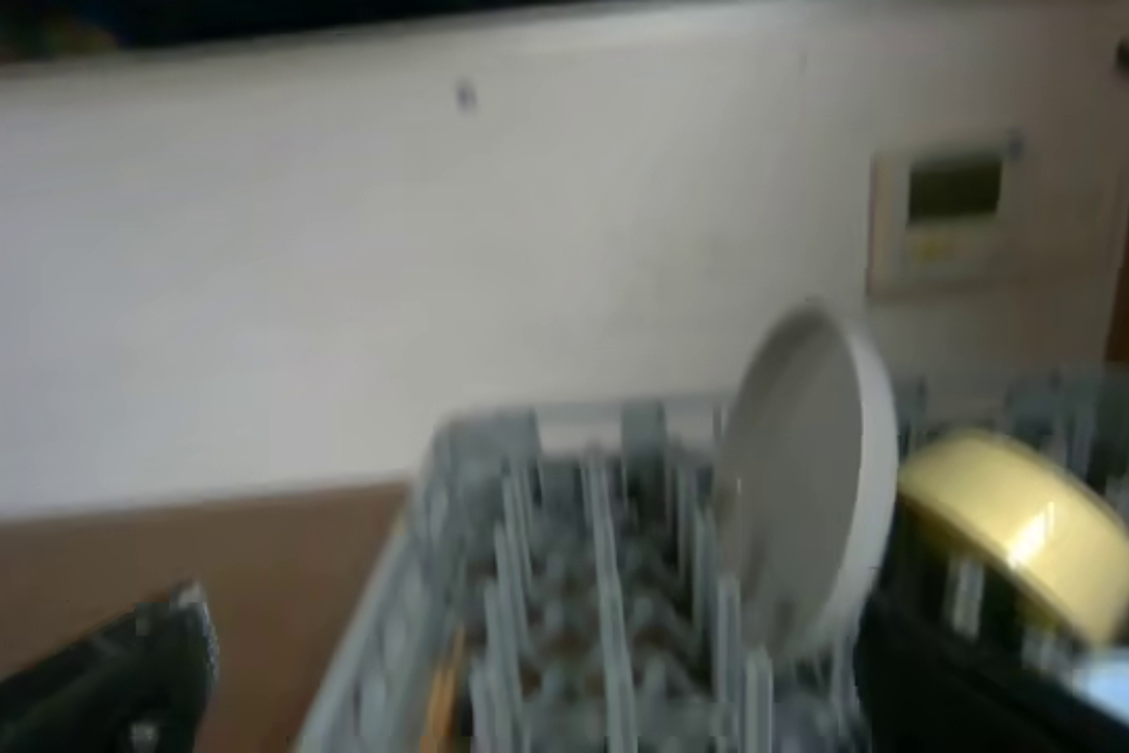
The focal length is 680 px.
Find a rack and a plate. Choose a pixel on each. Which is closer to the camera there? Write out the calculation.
Rack: pixel (580, 567), depth ≈ 46.4 cm
Plate: pixel (812, 482), depth ≈ 34.1 cm
Comparison: 34.1 < 46.4
Answer: plate
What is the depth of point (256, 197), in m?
0.584
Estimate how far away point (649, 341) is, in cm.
63.3
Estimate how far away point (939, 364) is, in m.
0.650
